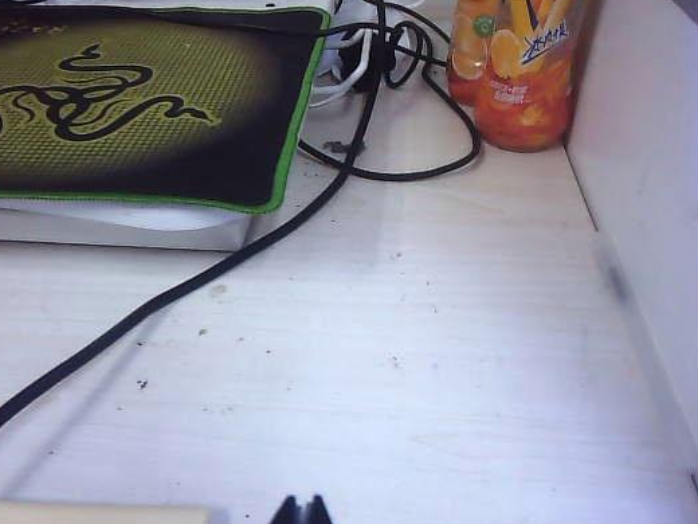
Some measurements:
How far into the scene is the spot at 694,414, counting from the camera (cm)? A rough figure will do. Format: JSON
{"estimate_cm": 25}
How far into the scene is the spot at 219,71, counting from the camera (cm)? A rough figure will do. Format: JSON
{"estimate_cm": 37}
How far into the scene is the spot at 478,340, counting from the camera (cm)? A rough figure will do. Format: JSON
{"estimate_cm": 30}
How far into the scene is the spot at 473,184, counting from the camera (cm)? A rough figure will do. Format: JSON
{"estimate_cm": 40}
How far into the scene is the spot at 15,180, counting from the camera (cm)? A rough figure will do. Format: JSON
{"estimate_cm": 29}
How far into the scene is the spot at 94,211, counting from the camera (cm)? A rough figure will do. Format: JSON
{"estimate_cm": 29}
